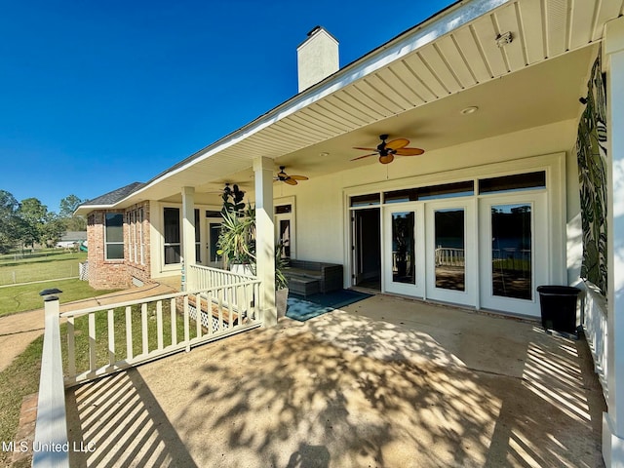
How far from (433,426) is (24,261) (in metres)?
33.2

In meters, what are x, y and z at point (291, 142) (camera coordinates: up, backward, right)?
(1.27, -3.72, -0.29)

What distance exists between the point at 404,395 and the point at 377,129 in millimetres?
3378

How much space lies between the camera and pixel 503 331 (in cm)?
381

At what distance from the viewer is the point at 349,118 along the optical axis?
3.00 m

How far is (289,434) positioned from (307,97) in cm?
291

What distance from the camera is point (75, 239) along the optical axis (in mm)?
43781

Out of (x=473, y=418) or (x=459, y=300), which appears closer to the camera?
(x=473, y=418)

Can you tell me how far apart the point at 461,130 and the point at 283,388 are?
4.35m

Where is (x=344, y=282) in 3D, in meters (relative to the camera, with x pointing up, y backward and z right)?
(-1.22, -6.76, 0.83)

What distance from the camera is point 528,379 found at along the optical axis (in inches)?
104

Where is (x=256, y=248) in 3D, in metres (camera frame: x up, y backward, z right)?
(-0.23, -4.34, -0.89)

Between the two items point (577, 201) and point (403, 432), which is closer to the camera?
point (403, 432)

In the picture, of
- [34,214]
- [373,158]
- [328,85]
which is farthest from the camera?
[34,214]

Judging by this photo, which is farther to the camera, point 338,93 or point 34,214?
point 34,214

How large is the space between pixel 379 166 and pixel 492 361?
4.28m

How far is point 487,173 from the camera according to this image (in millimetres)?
4590

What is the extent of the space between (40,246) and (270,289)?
5559cm

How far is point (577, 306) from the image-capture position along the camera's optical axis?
3.72 metres

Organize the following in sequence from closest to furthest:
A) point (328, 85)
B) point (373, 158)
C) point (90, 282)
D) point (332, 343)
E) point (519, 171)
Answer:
point (328, 85), point (332, 343), point (519, 171), point (373, 158), point (90, 282)

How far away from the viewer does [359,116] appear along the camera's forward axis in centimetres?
294

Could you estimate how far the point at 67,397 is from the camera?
240cm

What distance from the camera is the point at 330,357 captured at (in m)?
3.13
